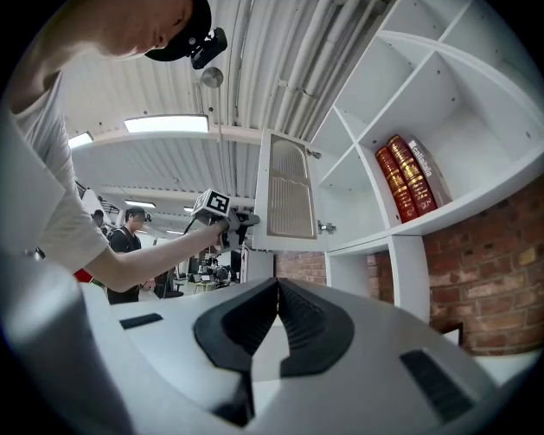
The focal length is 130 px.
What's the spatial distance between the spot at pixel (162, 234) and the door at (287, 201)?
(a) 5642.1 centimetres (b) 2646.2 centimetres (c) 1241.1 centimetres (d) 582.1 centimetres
d
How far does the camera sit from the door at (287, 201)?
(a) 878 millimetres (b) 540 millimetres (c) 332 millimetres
b
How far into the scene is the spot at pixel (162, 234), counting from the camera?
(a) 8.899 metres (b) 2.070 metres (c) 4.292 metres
c
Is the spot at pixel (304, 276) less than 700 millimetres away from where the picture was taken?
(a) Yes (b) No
b
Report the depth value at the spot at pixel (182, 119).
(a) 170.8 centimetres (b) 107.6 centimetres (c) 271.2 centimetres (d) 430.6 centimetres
b
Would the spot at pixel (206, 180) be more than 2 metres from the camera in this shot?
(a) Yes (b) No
a
